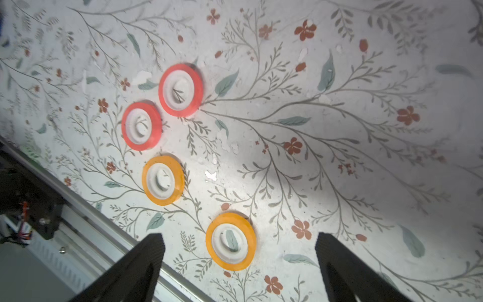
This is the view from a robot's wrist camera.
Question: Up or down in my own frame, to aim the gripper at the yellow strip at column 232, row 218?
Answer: Shift down.

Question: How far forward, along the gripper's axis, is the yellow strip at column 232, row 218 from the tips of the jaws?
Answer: 6.5 cm along the approach axis.

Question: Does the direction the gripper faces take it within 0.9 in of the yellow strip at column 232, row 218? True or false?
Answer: false

